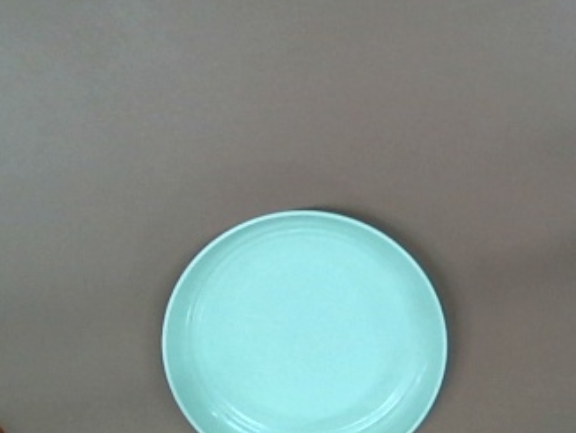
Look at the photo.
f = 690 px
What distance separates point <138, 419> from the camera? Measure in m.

roughly 0.526 m

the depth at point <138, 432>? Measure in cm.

roughly 52.8 cm

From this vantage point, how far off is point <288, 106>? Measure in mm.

roughly 467 mm

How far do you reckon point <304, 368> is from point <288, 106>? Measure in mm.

roughly 189 mm

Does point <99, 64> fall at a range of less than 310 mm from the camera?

no

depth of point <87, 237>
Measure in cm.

roughly 49.9 cm

